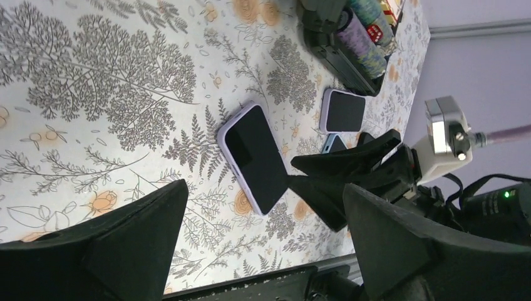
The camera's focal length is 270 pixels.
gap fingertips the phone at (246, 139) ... 0.181 m.
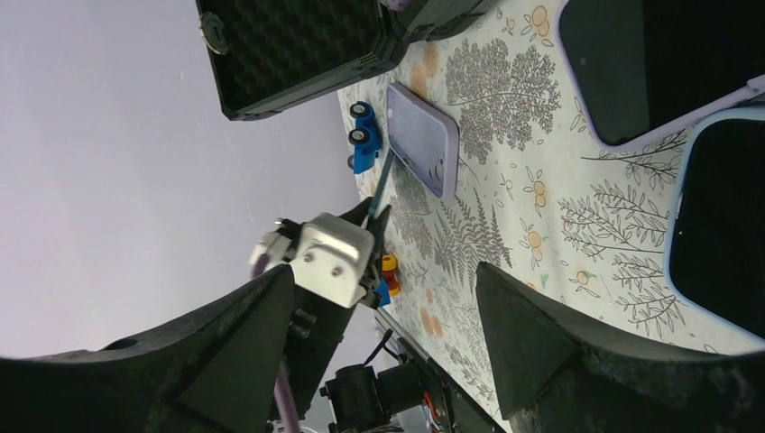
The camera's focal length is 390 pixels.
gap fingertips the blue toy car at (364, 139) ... 0.375 m.
